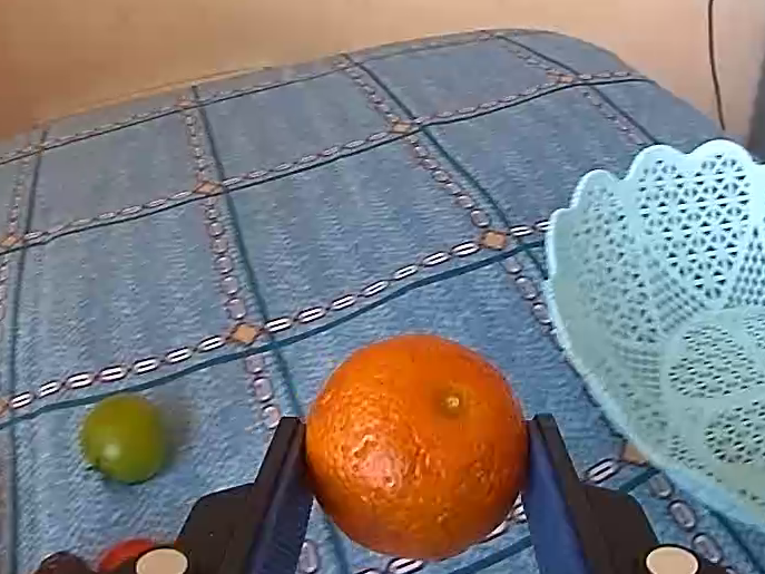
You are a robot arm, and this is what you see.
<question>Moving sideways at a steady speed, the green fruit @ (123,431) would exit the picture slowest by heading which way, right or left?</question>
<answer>Right</answer>
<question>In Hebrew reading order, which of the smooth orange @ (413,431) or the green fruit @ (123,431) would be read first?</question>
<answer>The smooth orange</answer>
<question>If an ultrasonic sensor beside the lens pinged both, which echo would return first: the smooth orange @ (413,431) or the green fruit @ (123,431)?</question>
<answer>The smooth orange</answer>
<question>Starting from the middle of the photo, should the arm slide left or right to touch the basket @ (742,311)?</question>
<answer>Right</answer>
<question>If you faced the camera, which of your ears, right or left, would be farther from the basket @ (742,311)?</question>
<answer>Right</answer>
